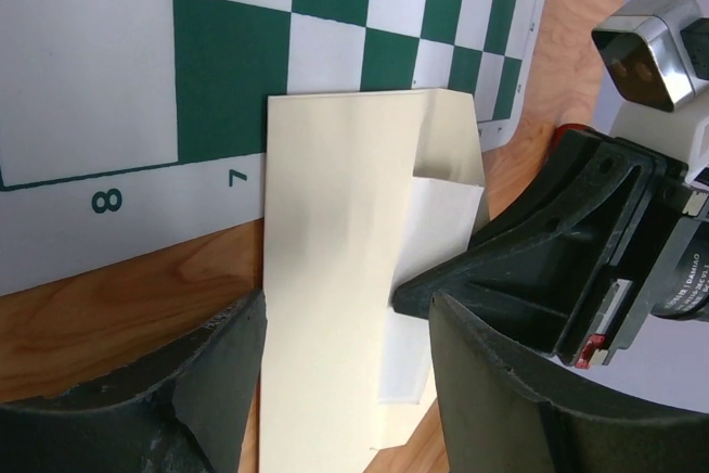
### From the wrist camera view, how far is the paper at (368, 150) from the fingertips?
Roughly 6.1 centimeters

